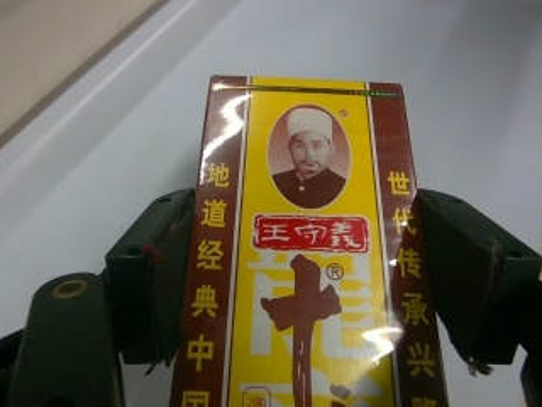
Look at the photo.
Question: What's the camera's distance to the yellow box located at column 305, row 255?
Answer: 3.1 inches

Question: Give the depth of the point at column 190, row 377 relative to the camera.
Answer: 2.7 inches

Question: the point at column 414, row 65 further from lens than the point at column 458, row 256
Return a boolean.
Answer: True

